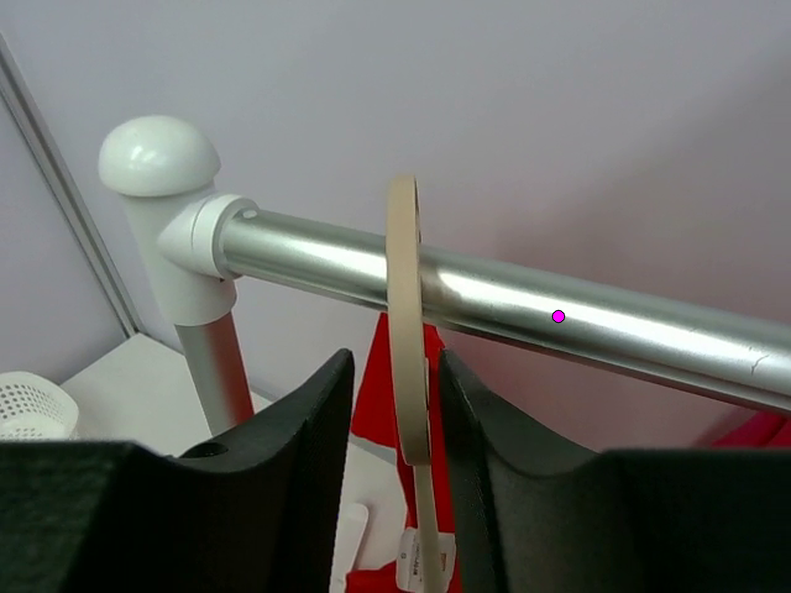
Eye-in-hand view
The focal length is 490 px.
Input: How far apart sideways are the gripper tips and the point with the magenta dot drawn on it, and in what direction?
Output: Right 3.7 cm.
